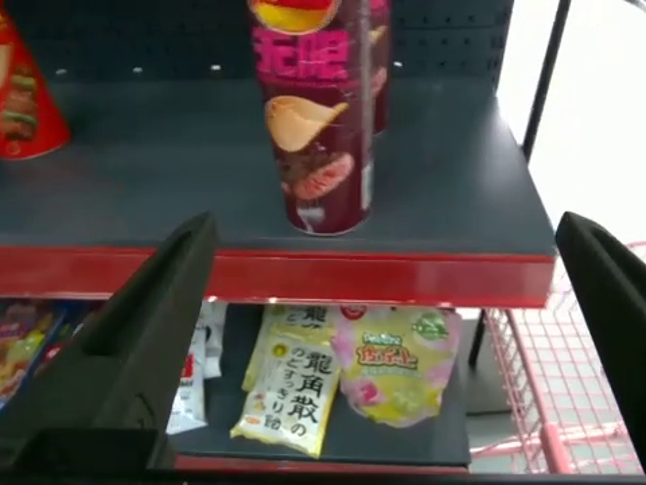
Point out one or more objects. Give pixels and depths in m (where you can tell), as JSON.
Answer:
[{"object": "red wire cart", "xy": [552, 446]}, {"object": "maroon can", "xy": [319, 121], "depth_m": 0.256}]

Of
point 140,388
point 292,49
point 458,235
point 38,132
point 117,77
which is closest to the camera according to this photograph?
point 140,388

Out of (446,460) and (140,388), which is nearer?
(140,388)

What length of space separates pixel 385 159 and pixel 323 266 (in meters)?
0.13

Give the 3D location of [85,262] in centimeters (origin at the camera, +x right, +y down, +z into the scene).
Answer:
(-17.4, 1.4, 33.8)

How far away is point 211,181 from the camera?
388 mm

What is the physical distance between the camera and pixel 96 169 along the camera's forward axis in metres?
0.42

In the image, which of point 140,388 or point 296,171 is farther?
point 296,171

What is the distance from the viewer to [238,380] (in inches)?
27.73

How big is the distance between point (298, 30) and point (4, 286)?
0.30 meters

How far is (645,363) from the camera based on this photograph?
84 millimetres

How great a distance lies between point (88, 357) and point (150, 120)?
1.499 ft

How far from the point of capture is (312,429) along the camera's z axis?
0.62 m

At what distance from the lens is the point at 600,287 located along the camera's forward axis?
0.329ft

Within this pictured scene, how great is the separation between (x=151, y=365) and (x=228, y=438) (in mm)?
621

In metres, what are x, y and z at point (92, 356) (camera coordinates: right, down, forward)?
(-0.040, 0.020, 0.079)

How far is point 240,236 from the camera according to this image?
325 millimetres

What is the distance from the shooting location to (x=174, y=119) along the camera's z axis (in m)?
0.48
